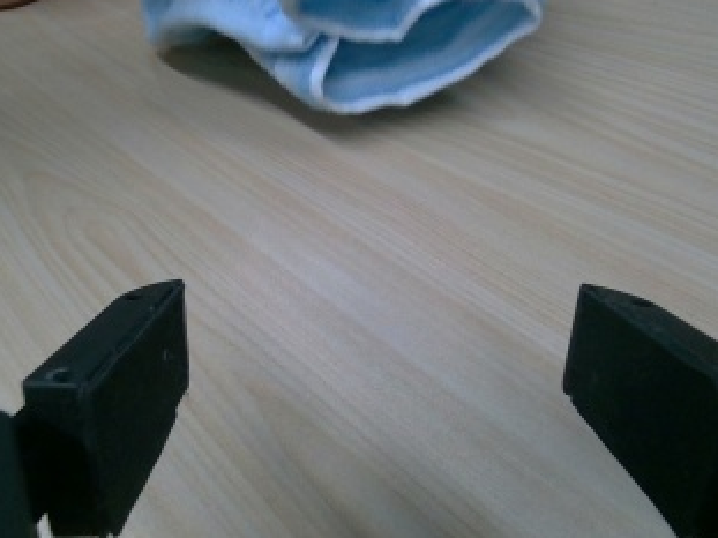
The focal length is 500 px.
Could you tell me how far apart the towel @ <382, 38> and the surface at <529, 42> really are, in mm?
113mm

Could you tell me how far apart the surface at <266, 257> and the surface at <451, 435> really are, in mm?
88mm

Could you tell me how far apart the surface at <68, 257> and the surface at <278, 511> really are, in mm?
125mm

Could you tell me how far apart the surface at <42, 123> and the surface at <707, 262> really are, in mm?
291mm

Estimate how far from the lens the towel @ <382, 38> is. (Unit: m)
0.202m

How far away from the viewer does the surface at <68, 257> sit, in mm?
184mm

